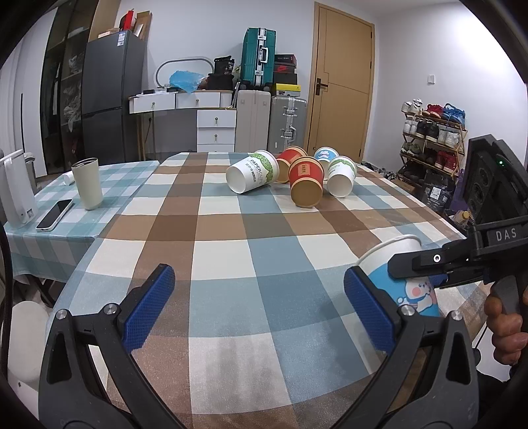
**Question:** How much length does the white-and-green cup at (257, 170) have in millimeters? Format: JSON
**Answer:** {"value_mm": 117}

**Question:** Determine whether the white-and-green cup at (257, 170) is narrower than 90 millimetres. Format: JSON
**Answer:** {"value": true}

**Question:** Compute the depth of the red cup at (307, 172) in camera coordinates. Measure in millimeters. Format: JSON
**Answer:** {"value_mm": 376}

